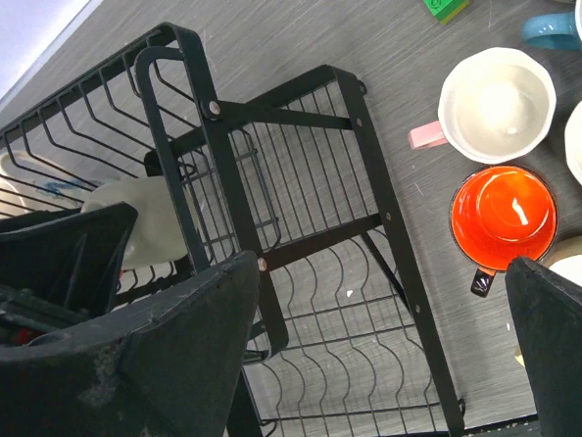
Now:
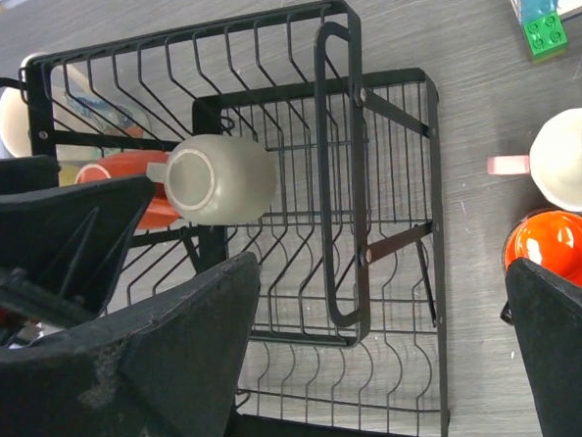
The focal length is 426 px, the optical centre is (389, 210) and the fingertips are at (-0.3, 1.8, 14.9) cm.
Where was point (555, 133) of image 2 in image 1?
[454, 90]
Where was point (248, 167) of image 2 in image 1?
[154, 205]
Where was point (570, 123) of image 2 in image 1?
[466, 75]
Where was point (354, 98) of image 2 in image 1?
[203, 113]
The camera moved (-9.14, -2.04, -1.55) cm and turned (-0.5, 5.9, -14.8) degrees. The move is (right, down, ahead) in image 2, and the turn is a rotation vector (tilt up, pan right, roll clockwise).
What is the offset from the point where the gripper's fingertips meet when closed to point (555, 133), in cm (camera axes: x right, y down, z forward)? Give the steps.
In image 1: (454, 90)
Lens distortion: small
Without the rotation = (454, 90) rotated by (0.5, -5.9, 14.8) degrees = (439, 102)
Disparity in x = 439 − 555 = -116 px
Pixels from centre = 439 − 389 = 50 px
Depth = (focal length × move right − pixels from centre × move ahead) / disparity = (426 × (-9.14) − 50 × (-1.55)) / (-116) = (-3893.64 − (-77.5)) / (-116) = -3816.14 / (-116) = 32.9 cm
Right of the camera = (x − centre x) × depth / focal length = (555 − 389) × 32.9 / 426 = 12.8 cm
Down from the camera = (y − centre y) × depth / focal length = (133 − 210) × 32.9 / 426 = -5.9 cm
Offset = (right, down, depth) − fingertips = (12.8, -5.9, 32.9) − (-0.3, 1.8, 14.9) = (13.1, -7.7, 18.0) cm
Would closing now pinch that exact spot? no
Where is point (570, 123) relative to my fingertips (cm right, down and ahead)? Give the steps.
In image 1: (466, 75)
Lens distortion: small
Without the rotation = (466, 75) rotated by (0.5, -5.9, 14.8) degrees = (454, 92)
Disparity in x = 454 − 570 = -116 px
Pixels from centre = 454 − 389 = 65 px
Depth = (focal length × move right − pixels from centre × move ahead) / disparity = (426 × (-9.14) − 65 × (-1.55)) / (-116) = (-3893.64 − (-100.75)) / (-116) = -3792.89 / (-116) = 32.7 cm
Right of the camera = (x − centre x) × depth / focal length = (570 − 389) × 32.7 / 426 = 13.9 cm
Down from the camera = (y − centre y) × depth / focal length = (123 − 210) × 32.7 / 426 = -6.7 cm
Offset = (right, down, depth) − fingertips = (13.9, -6.7, 32.7) − (-0.3, 1.8, 14.9) = (14.2, -8.5, 17.8) cm
Would closing now pinch that exact spot? no
